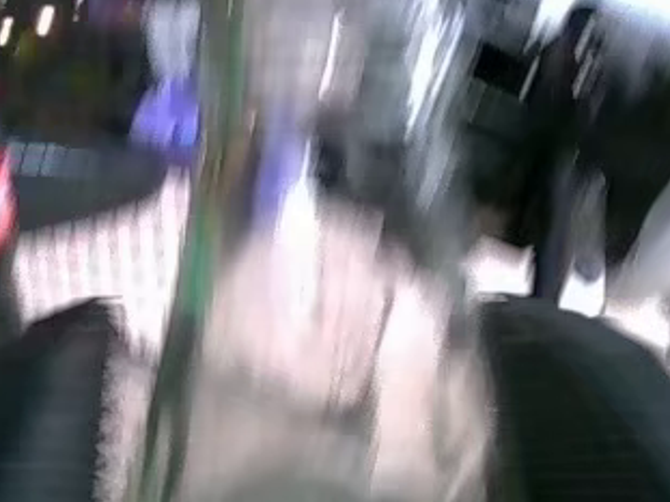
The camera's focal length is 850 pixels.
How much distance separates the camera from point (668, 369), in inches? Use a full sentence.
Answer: The range from the camera to point (668, 369) is 3.3 inches.
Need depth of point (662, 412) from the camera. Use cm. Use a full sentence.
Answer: Measured from the camera, point (662, 412) is 7.7 centimetres away.
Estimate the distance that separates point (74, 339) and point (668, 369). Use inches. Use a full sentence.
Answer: The estimated distance from point (668, 369) to point (74, 339) is 2.4 inches.
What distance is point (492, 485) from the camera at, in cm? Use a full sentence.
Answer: Point (492, 485) has a depth from the camera of 9.0 centimetres.
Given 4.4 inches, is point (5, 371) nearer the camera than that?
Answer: Yep.
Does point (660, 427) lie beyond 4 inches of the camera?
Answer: Nope.
